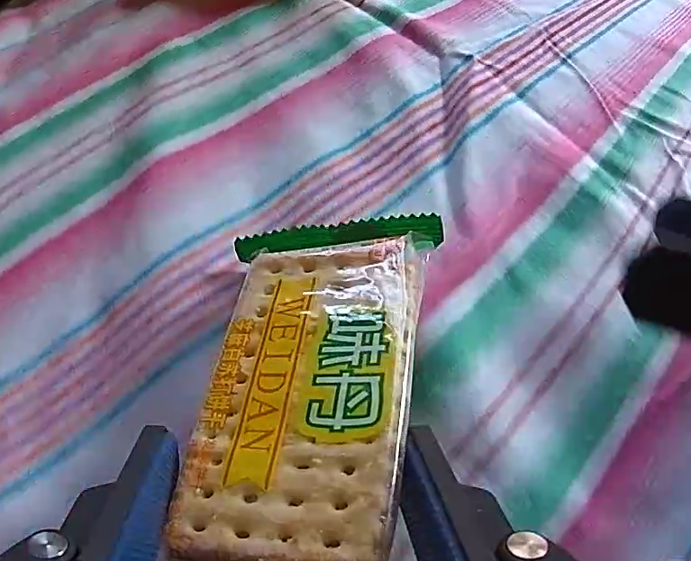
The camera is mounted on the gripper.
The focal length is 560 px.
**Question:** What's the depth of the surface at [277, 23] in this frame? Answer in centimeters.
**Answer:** about 25.3cm

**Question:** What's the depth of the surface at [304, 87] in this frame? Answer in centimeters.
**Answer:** about 22.5cm

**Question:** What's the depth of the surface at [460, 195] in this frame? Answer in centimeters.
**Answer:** about 19.6cm

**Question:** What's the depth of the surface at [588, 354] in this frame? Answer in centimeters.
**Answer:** about 16.1cm

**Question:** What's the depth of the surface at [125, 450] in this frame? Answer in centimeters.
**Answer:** about 13.7cm

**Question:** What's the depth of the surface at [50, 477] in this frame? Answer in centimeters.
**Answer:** about 12.9cm

